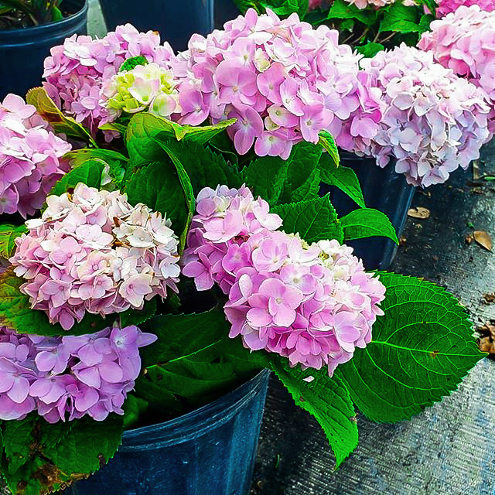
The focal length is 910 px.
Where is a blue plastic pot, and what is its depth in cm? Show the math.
Pixel: (189, 450)
Edge pixels: (65, 493), (260, 421)
Size in the image = √((260 − 65)² + (493 − 421)²) = 208 px
Physical size ≈ 17.3 cm
Depth = focal length × physical size ÷ size in the image = 910 × 17.3 ÷ 208 = 75.7 cm
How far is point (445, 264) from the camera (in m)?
1.32
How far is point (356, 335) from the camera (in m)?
0.62
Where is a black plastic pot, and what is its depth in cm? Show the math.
Pixel: (379, 199)
Edge pixels: (366, 157), (384, 268)
Size in the image = √((384 − 366)² + (268 − 157)²) = 112 px
Physical size ≈ 14.3 cm
Depth = focal length × physical size ÷ size in the image = 910 × 14.3 ÷ 112 = 116.2 cm
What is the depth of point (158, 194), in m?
0.68
